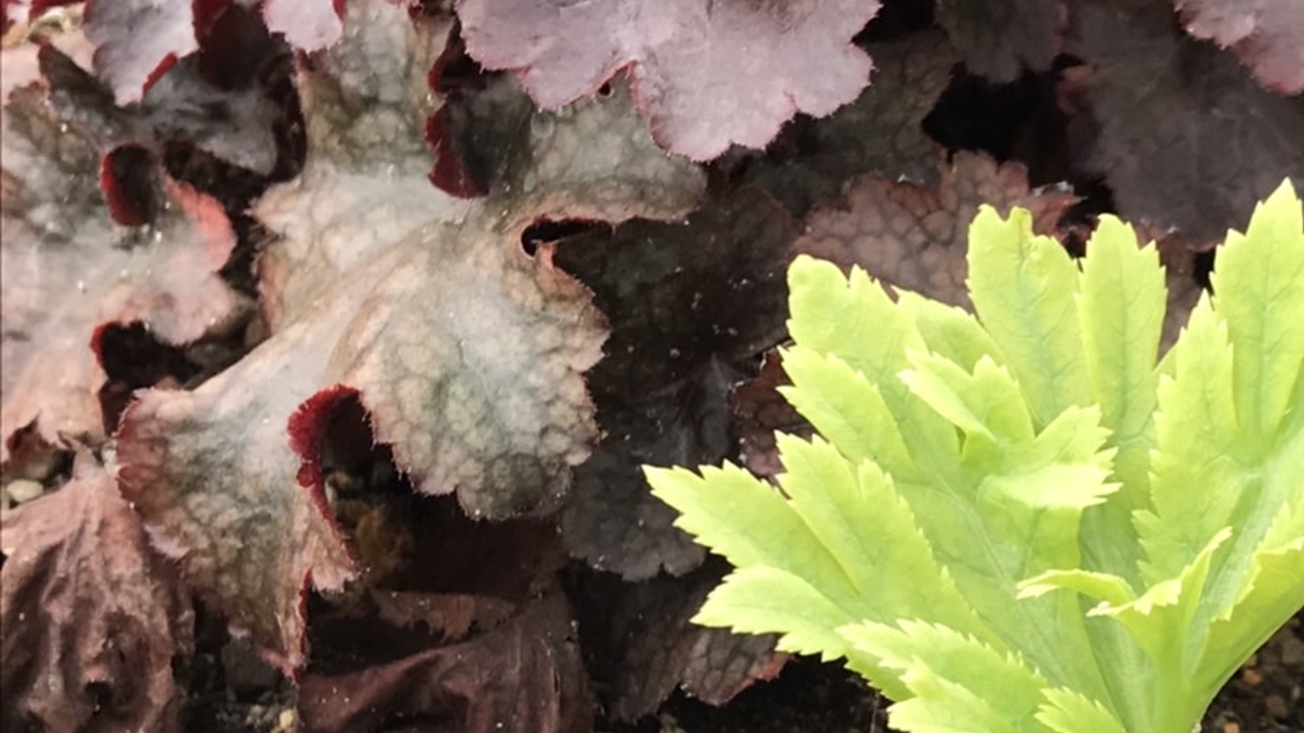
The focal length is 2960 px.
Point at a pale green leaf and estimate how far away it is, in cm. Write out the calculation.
Position in the image: (1124, 341)
Edges: (1114, 215), (1133, 505)
Apparent size = sqrt((1133 - 1114)^2 + (505 - 215)^2) = 291 px
Actual size: about 3.4 cm
Distance from the camera = focal length * actual size / apparent size = 2960 * 3.4 / 291 = 34.6 cm
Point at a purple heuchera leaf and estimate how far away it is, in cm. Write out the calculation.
Position in the image: (388, 332)
Edges: (209, 595), (593, 101)
Apparent size = sqrt((593 - 209)^2 + (595 - 101)^2) = 626 px
Actual size: about 9.1 cm
Distance from the camera = focal length * actual size / apparent size = 2960 * 9.1 / 626 = 43.0 cm
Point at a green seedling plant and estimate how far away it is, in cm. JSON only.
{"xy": [1115, 600], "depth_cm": 33.3}
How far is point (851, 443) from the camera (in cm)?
34.4
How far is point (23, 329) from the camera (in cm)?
47.6
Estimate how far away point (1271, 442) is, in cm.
34.7
